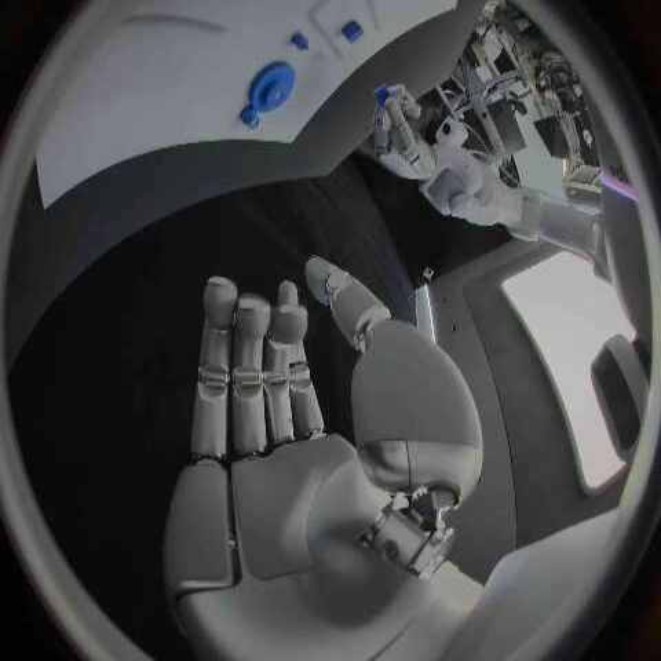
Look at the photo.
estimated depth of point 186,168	6.7in
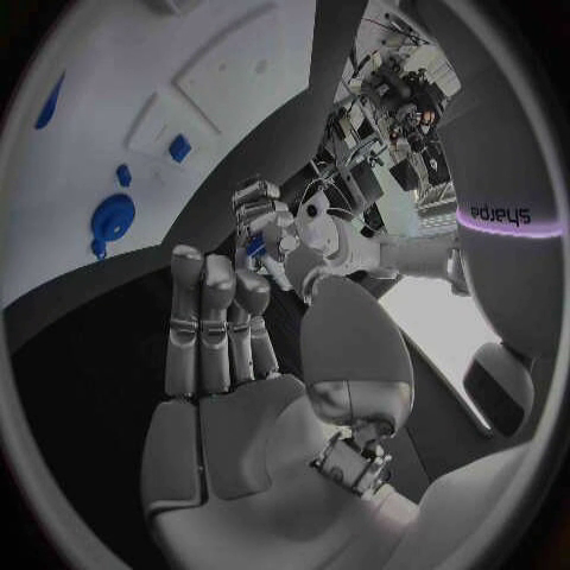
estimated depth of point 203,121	5.5in
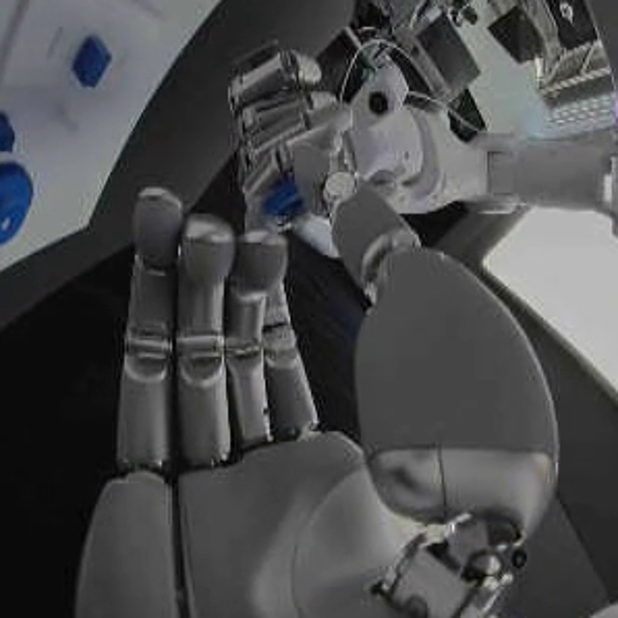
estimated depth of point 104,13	4.1in
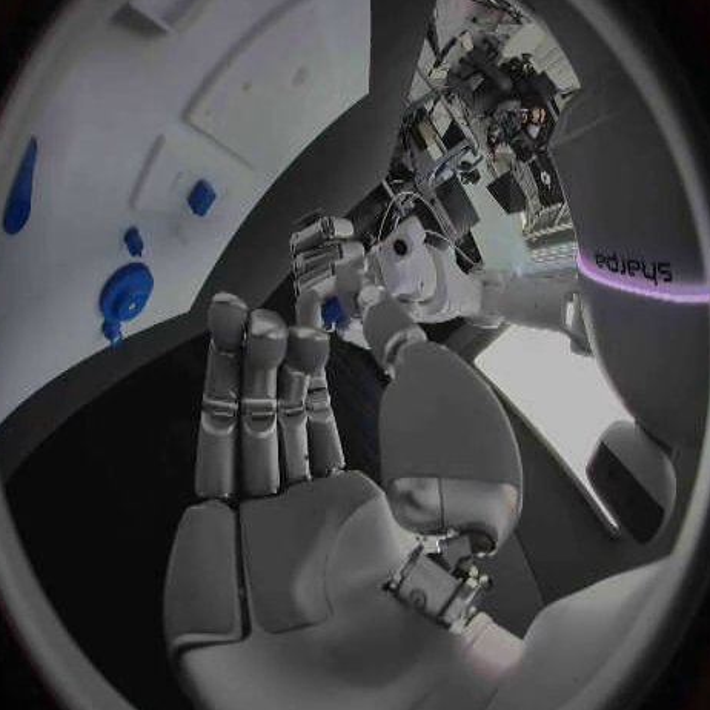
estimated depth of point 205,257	8.8in
